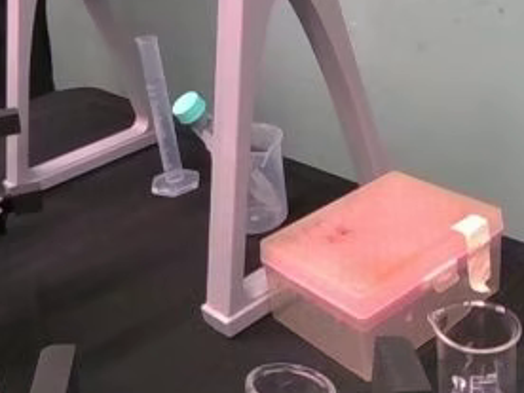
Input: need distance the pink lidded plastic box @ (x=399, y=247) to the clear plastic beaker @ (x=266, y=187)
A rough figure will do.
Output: Approximately 0.14 metres
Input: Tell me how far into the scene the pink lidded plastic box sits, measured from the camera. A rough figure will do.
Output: Approximately 0.41 metres
